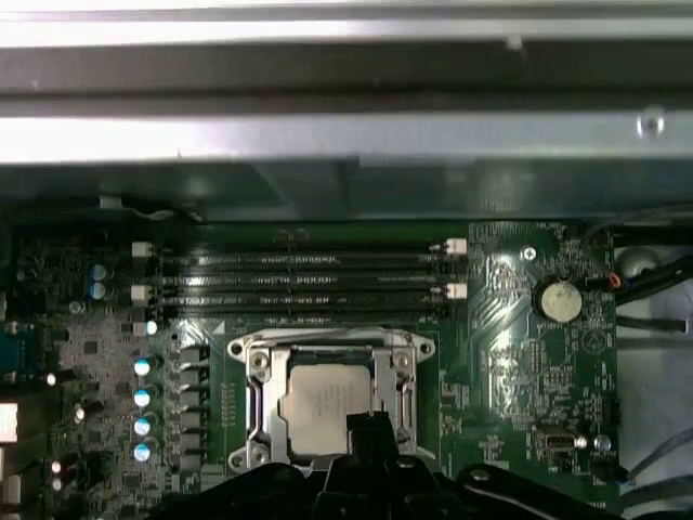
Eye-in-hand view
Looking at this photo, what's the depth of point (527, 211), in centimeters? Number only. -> 19.0
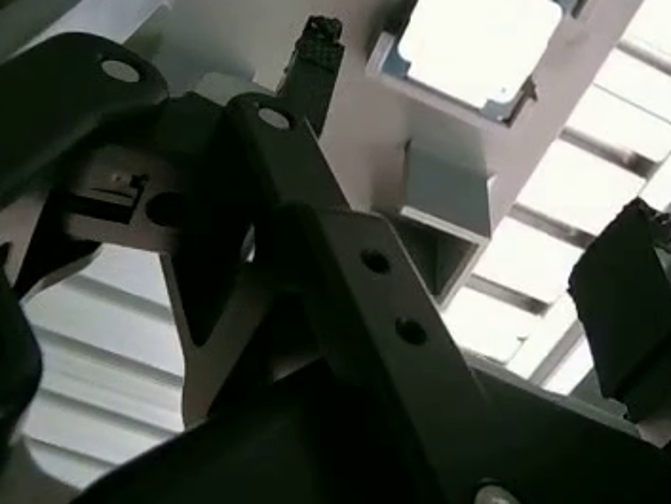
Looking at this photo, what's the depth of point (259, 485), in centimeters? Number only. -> 6.6
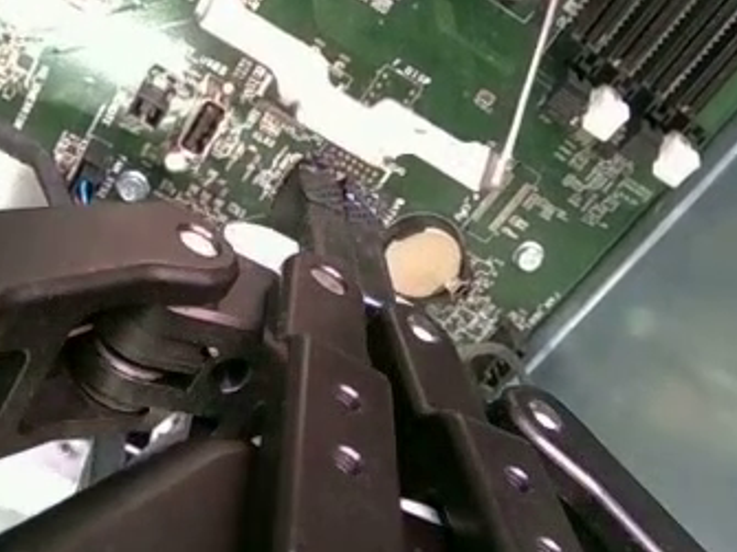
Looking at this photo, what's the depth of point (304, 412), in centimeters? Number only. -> 8.6
